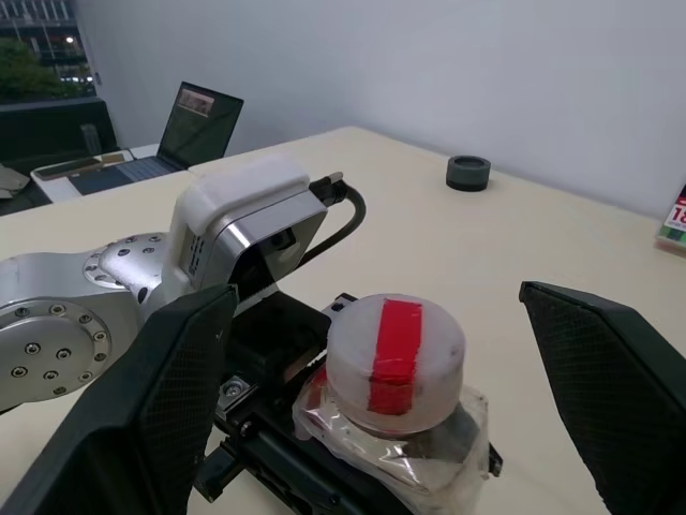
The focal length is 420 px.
The camera is separated from the white cap at pixel (397, 346) by 11.9 centimeters.
Measured across, the white cap at pixel (397, 346) comes to 3.8 centimeters.
